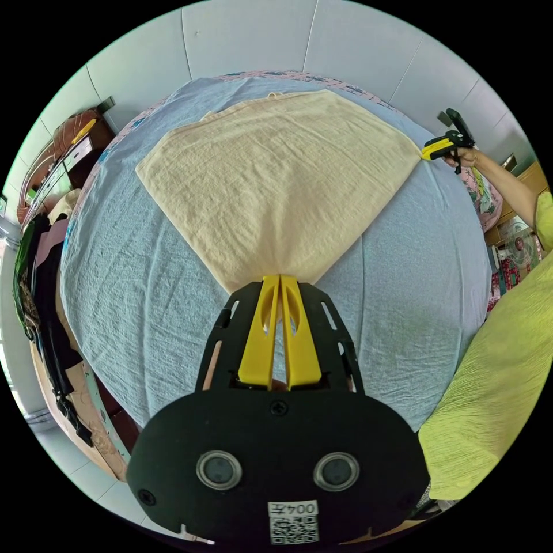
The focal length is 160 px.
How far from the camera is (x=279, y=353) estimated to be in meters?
0.175

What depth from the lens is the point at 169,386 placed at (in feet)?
0.505

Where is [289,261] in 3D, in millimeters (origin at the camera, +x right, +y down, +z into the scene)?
(12, -22, 181)

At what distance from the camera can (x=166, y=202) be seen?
182 mm

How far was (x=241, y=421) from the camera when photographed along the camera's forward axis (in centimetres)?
4.1

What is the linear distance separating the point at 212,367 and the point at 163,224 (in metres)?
0.219

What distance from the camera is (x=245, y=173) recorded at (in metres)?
0.197

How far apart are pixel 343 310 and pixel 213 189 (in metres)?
0.229

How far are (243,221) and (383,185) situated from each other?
9.72 inches

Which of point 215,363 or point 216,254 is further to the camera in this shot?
point 216,254

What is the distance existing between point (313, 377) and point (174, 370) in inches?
7.45

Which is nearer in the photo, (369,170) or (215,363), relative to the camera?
(215,363)

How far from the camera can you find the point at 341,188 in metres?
0.208

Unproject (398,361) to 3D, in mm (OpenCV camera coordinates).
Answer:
(174, 116, 180)

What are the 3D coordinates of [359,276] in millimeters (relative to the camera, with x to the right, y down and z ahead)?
(105, -6, 196)

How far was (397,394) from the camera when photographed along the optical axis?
0.170 meters

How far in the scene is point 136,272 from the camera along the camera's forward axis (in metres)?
0.175

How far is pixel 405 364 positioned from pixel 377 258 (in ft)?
0.550

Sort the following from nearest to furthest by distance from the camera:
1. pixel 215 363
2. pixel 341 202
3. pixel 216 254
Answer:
1. pixel 215 363
2. pixel 216 254
3. pixel 341 202

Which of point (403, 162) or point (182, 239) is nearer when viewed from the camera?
point (182, 239)

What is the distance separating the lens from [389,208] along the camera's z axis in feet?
0.722

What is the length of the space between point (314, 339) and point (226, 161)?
0.260m

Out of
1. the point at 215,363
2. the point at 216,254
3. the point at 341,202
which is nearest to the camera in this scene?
the point at 215,363
